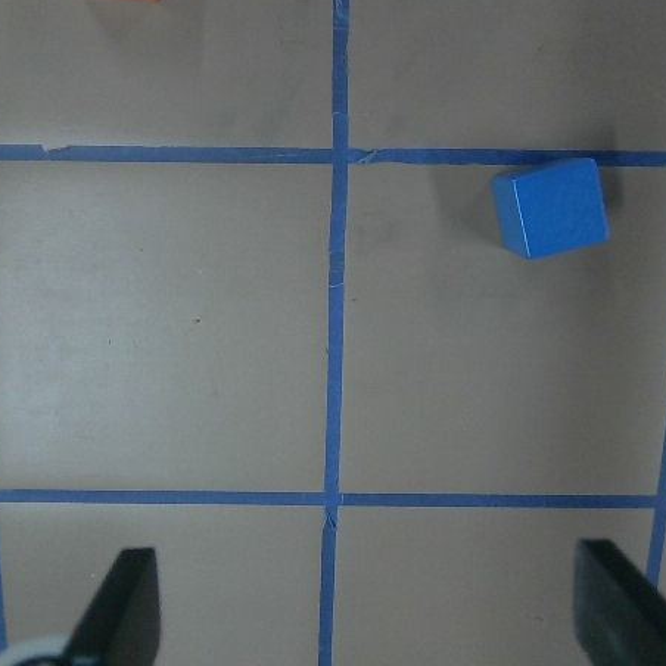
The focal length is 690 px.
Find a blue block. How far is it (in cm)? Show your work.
Location: (551, 209)
Opposite edges: (498, 220), (602, 198)
Size in pixels = sqrt((602 - 498)^2 + (220 - 198)^2) = 106 px
True size ≈ 6.3 cm
Distance = focal length * true size / size in pixels = 690 * 6.3 / 106 = 41.0 cm
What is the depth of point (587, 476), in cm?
48.8
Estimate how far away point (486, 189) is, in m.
0.45
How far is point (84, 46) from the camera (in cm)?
42.8
